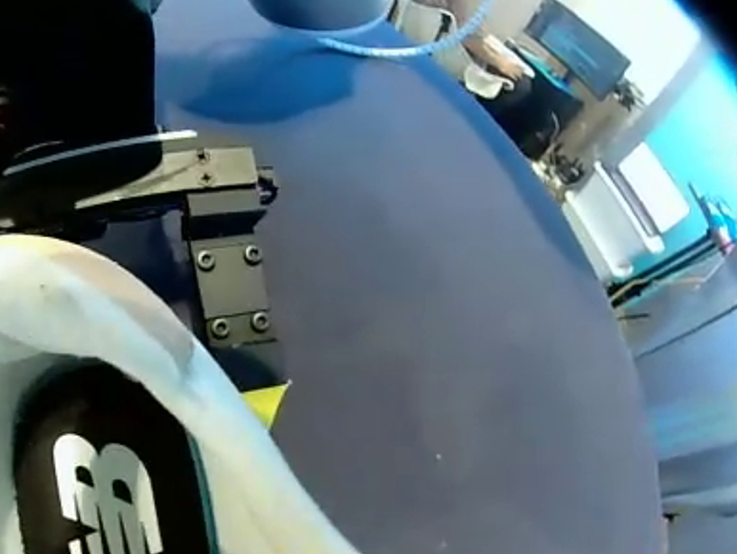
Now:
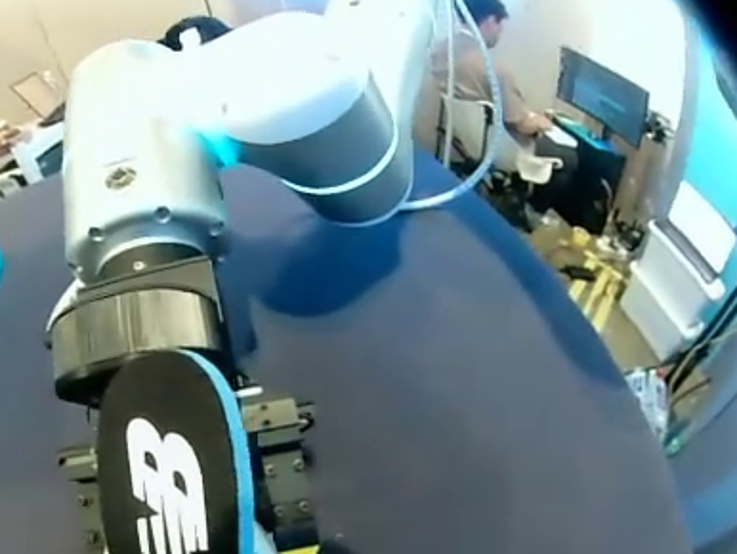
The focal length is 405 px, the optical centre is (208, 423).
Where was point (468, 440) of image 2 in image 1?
[444, 287]
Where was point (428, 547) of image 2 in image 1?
[406, 410]
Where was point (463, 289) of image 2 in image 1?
[426, 135]
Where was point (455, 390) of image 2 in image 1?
[424, 229]
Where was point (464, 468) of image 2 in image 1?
[442, 319]
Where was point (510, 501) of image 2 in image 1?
[494, 367]
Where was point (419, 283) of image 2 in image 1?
[376, 117]
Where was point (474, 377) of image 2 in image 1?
[445, 221]
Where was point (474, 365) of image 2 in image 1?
[444, 209]
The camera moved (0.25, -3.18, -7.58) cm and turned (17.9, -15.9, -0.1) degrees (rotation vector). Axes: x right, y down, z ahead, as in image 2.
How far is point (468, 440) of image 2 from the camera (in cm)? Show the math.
Match in image 1: (444, 287)
Lens distortion: too large to triangulate
Depth ≈ 23.6 cm
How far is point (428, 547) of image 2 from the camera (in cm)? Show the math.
Match in image 1: (406, 410)
Lens distortion: too large to triangulate
Depth ≈ 21.1 cm
